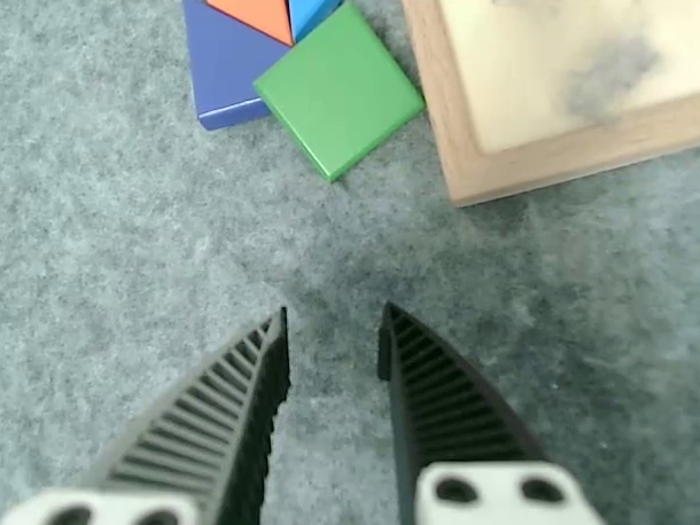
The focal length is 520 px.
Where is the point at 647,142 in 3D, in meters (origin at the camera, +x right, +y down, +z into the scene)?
(0.071, -0.028, 0.125)

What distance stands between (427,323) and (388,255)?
2.2 centimetres

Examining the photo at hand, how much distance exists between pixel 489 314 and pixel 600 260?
0.031m

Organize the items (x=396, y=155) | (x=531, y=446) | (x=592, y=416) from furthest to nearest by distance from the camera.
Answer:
(x=396, y=155) → (x=592, y=416) → (x=531, y=446)

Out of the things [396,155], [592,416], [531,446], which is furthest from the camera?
[396,155]

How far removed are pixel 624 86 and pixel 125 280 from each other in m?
0.153

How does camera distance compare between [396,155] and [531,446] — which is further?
[396,155]

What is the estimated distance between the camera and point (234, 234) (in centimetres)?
15.7

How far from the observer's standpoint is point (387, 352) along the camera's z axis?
12.1cm

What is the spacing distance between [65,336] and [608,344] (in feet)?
0.527

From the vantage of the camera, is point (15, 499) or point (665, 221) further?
point (15, 499)

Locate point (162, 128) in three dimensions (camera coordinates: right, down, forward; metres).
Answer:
(-0.061, -0.043, 0.168)

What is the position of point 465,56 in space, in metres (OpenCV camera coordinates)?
(0.032, -0.057, 0.145)

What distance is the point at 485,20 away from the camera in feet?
0.477

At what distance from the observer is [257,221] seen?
155mm

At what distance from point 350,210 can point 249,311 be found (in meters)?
0.042

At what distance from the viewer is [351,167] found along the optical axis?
0.150 metres

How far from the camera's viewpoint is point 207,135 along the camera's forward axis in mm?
164

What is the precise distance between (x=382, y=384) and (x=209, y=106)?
97mm

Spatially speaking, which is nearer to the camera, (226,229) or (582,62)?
(582,62)

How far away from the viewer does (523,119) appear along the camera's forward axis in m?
0.139

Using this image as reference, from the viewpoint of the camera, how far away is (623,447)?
0.125 m

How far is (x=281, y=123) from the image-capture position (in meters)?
0.144
